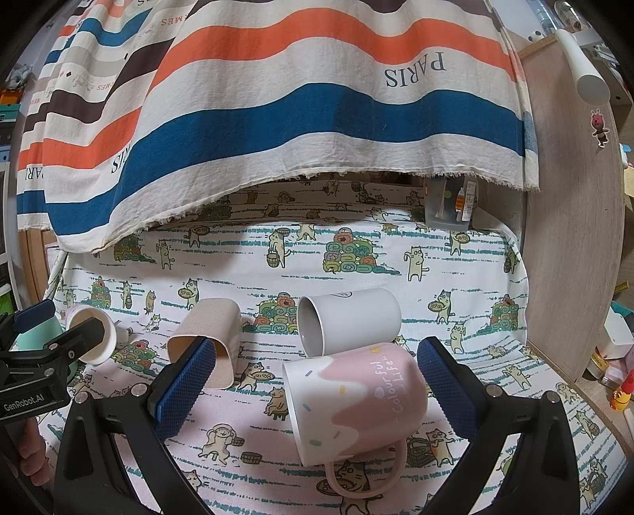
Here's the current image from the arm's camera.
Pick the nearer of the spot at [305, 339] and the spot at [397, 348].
the spot at [397, 348]
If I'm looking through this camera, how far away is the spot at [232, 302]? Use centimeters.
28.8 centimeters
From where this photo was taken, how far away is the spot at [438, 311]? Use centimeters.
32.6 centimeters
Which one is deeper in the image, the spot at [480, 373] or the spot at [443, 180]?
the spot at [443, 180]
